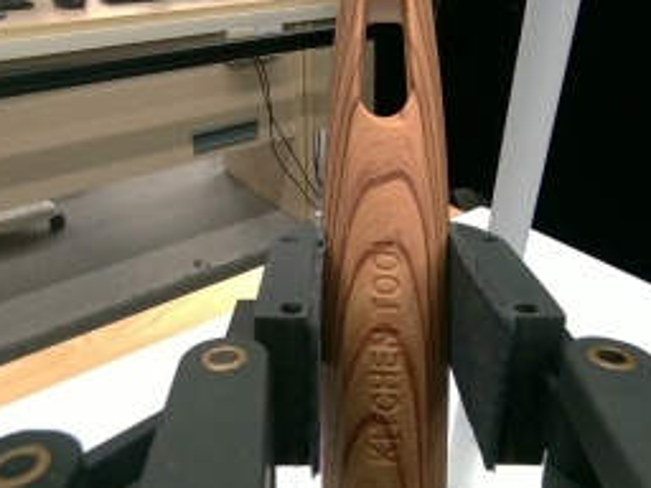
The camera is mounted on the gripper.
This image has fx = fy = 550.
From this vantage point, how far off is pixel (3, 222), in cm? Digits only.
169.4

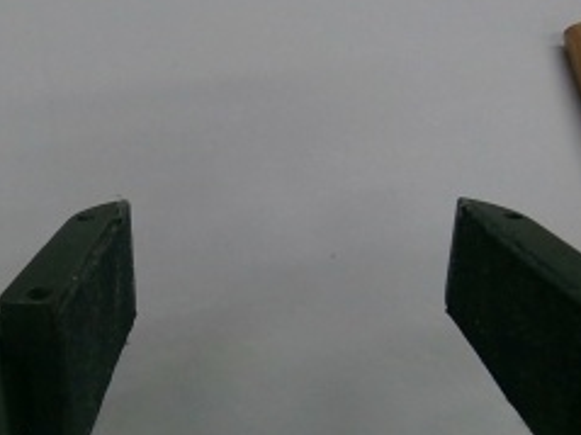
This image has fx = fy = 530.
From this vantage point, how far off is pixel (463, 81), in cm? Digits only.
18.8

